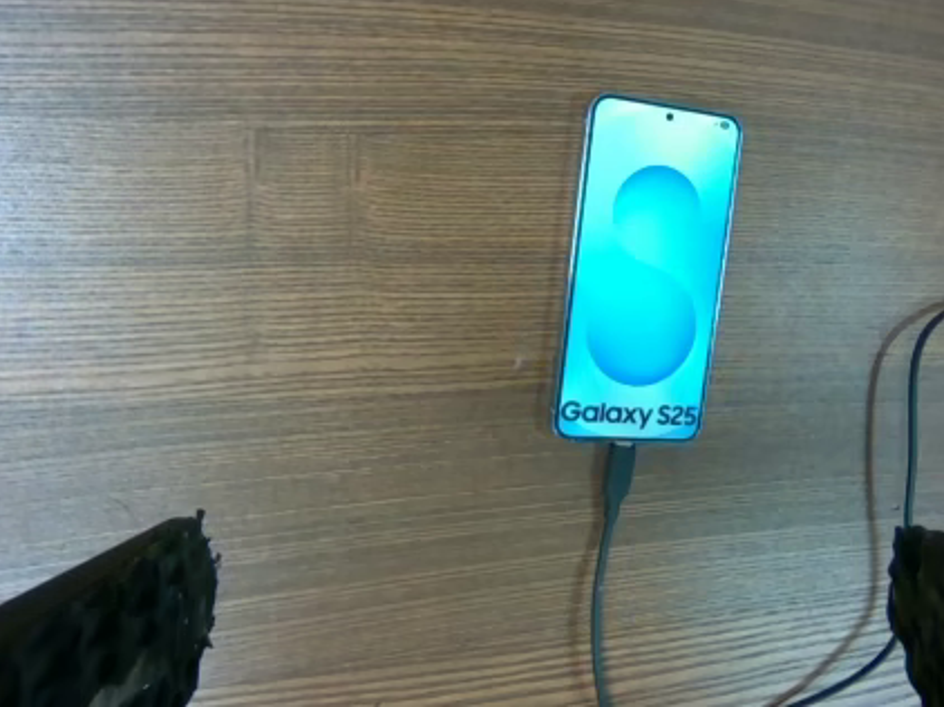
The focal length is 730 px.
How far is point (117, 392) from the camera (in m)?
0.266
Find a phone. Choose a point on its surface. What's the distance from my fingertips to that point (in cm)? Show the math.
Where the fingertips would meet: pixel (558, 563), depth ≈ 9.5 cm
Phone: pixel (661, 148), depth ≈ 30.7 cm
Forward = object depth - fingertip depth = 30.7 - 9.5 = 21.2 cm
Right of the fingertips ≈ 4.1 cm
Down from the fingertips ≈ -10.0 cm
Total distance = √(forward² + right² + down²) = √(21.2² + 4.1² + (-10.0)²) = 23.8 cm
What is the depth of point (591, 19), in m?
0.300
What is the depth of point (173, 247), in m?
0.265
